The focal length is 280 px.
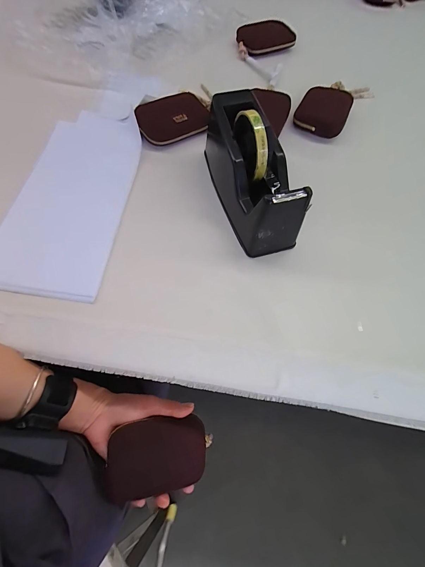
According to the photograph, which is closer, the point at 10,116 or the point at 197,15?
the point at 10,116

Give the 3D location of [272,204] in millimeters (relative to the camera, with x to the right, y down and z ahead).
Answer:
(62, -82, 294)

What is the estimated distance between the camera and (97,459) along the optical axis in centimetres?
33.0

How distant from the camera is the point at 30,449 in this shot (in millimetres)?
275

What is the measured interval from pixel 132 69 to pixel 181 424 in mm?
580

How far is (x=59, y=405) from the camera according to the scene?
30.3 cm

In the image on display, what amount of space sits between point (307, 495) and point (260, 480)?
5.99 inches

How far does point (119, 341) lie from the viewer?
30.8 centimetres

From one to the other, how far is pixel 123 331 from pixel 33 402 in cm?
11.3

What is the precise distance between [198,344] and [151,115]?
0.37 metres

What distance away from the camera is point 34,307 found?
32.4cm

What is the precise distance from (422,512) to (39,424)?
1.07 m

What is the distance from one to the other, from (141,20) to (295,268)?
0.61 metres

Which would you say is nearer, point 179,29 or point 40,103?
point 40,103

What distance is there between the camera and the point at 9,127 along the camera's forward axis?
0.53 metres

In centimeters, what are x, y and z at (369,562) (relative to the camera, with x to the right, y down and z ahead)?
(44.8, 79.5, 80.3)

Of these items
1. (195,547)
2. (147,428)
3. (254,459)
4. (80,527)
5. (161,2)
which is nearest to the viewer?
(80,527)

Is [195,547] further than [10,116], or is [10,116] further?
[195,547]

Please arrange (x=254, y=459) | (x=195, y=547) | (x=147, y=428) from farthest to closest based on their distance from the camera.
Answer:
(x=254, y=459)
(x=195, y=547)
(x=147, y=428)

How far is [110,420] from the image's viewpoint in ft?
1.10

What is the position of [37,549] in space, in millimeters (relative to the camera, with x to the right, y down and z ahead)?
(-159, 243, 257)

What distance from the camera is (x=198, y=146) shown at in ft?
1.45

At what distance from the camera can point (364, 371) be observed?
0.31 meters
